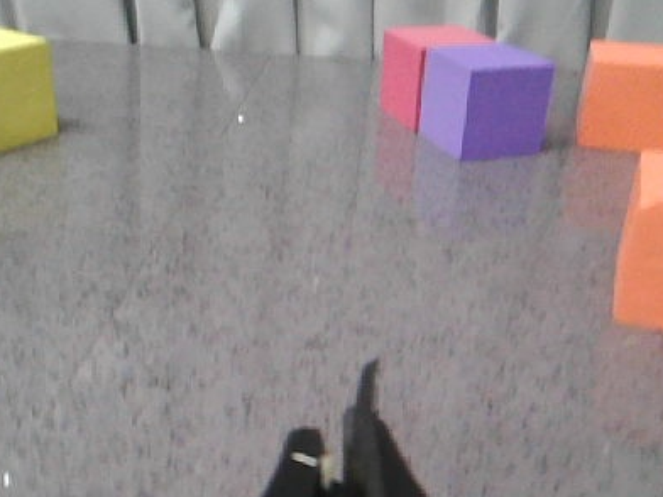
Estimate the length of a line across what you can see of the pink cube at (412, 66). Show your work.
Actual size ≈ 7.1 cm
Endpoints: (381, 104), (447, 26)
Size in the image = √((447 - 381)² + (104 - 26)²) = 102 px
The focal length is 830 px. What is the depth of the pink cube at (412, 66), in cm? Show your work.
Depth = focal length · actual size / size in the image = 830 · 7.1 / 102 = 57.8 cm
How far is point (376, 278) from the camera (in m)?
0.380
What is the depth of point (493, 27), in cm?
75.5
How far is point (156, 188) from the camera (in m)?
0.463
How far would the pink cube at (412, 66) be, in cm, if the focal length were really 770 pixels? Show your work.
Depth = focal length · actual size / size in the image = 770 · 7.1 / 102 = 53.6 cm
